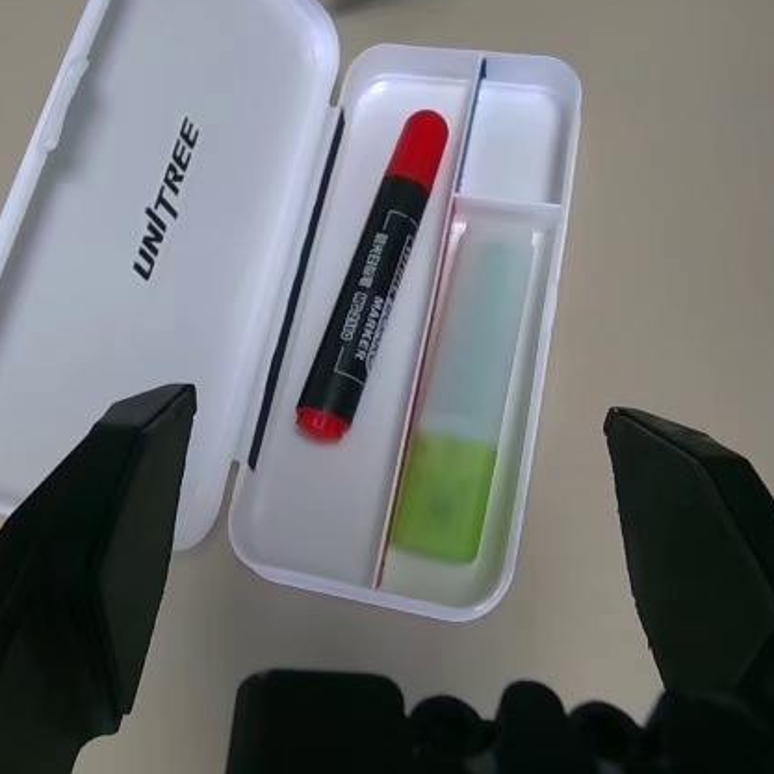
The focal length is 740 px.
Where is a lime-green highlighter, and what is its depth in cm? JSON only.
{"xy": [450, 464], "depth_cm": 21.7}
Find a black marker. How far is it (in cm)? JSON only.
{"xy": [342, 364], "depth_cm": 23.1}
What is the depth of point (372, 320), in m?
0.237
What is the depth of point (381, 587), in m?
0.219
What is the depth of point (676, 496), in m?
0.097
